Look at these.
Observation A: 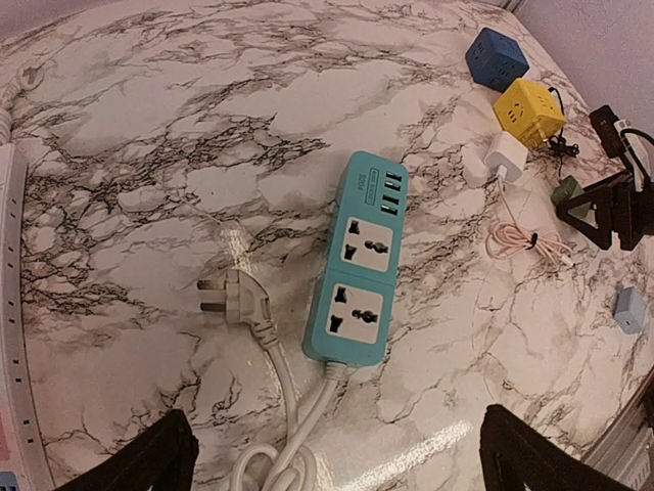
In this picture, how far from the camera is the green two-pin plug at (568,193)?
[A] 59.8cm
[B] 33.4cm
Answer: B
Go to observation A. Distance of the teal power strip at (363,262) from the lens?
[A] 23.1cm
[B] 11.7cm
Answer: A
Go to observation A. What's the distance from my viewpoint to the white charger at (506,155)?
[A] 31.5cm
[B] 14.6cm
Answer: A
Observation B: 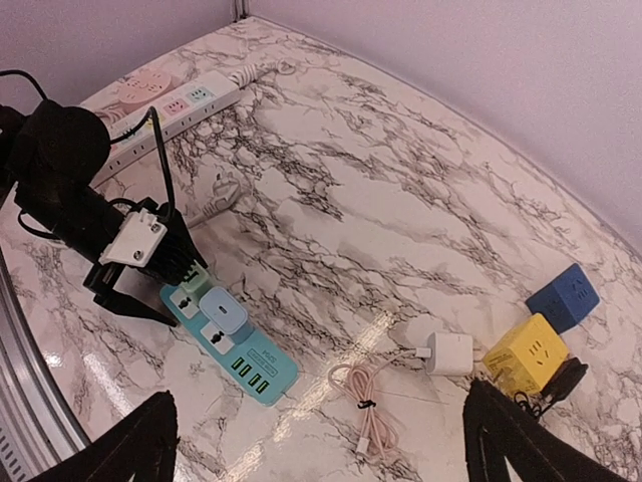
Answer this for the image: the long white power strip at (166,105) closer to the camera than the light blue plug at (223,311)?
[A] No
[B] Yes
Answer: A
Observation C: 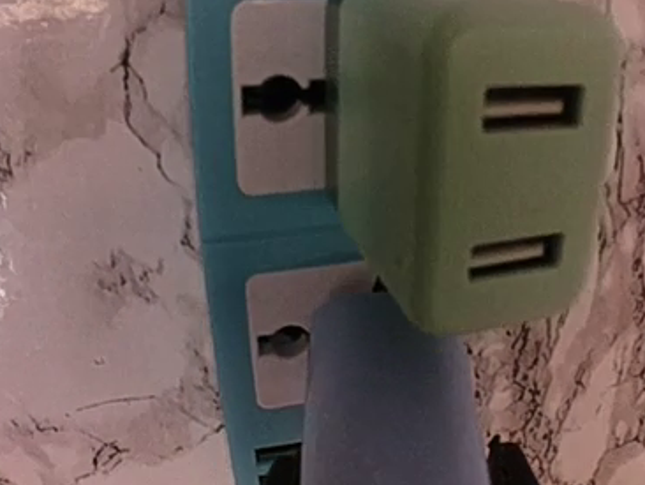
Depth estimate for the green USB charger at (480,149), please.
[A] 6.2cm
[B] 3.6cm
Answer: A
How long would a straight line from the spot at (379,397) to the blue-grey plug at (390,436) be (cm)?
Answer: 0.8cm.
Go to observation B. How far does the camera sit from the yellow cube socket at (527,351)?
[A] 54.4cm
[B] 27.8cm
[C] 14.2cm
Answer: B
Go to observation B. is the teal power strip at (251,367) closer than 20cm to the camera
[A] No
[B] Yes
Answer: A
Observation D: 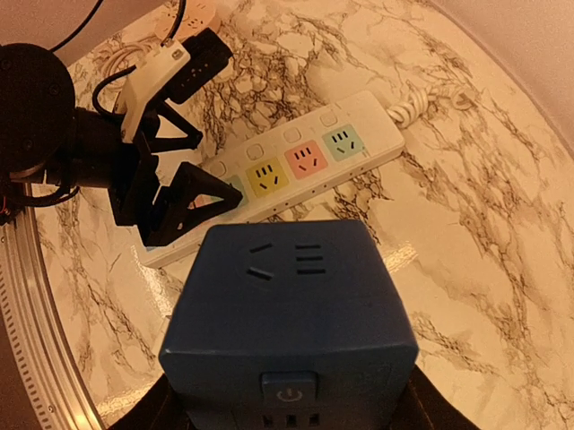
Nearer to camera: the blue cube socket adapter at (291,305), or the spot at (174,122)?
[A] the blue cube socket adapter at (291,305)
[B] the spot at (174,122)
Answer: A
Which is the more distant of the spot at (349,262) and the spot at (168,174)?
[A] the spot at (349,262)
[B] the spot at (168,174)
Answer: B
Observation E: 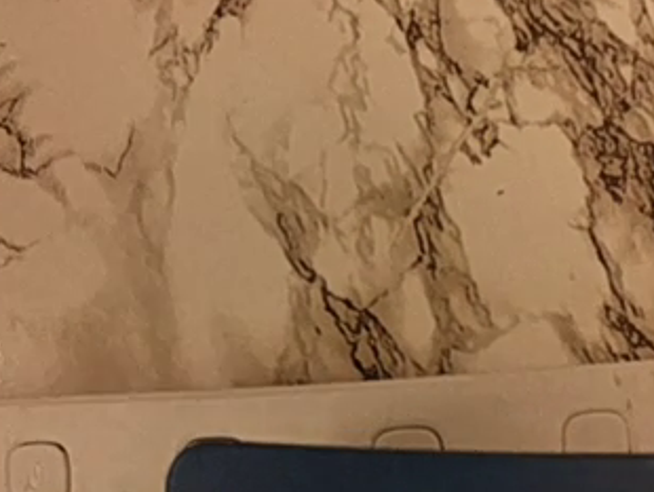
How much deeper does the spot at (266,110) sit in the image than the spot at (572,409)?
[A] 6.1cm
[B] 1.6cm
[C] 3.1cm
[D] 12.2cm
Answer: A
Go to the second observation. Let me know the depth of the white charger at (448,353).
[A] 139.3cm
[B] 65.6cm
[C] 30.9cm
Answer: C
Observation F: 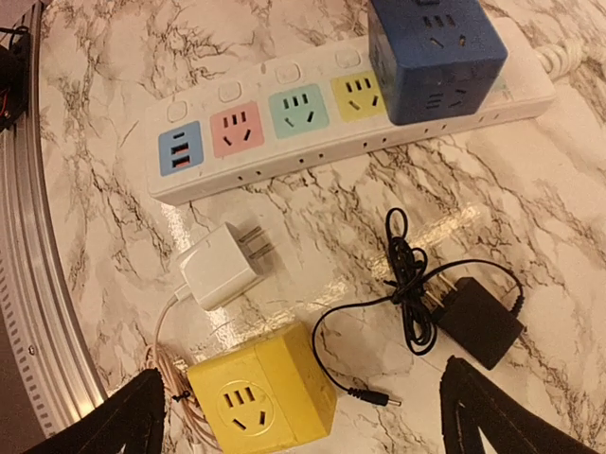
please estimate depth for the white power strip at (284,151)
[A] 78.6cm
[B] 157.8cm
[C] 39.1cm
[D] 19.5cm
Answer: D
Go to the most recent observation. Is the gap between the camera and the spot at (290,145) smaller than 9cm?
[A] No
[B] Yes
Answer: A
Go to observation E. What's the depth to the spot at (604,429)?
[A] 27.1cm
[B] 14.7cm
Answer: B
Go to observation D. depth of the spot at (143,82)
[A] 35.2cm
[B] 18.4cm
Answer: B
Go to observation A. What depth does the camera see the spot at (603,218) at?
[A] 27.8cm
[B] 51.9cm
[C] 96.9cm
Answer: A
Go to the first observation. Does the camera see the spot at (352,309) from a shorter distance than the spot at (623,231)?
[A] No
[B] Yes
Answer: B
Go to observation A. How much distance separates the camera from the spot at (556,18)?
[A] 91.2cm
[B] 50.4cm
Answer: B
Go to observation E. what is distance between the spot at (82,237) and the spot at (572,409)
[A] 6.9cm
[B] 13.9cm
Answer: B
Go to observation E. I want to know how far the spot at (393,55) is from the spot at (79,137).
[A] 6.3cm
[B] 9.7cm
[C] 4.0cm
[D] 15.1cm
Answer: B
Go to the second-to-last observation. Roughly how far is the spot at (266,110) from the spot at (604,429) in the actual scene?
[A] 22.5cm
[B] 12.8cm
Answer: B
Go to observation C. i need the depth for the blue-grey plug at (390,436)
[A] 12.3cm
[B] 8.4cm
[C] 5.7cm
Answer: B
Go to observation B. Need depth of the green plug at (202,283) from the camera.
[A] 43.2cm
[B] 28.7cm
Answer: B
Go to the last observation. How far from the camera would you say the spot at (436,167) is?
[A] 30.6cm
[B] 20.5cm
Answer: B
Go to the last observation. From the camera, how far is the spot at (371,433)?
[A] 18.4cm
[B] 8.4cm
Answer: A
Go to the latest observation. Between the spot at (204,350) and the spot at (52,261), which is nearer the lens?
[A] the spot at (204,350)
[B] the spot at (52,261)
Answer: A
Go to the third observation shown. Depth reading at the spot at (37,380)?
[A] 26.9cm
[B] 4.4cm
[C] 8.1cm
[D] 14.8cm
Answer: D
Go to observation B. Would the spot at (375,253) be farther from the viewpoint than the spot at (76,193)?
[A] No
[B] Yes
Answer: B
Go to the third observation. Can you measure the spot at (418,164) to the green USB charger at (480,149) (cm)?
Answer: 0.7cm.
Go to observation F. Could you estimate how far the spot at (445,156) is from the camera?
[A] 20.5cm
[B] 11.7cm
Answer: A
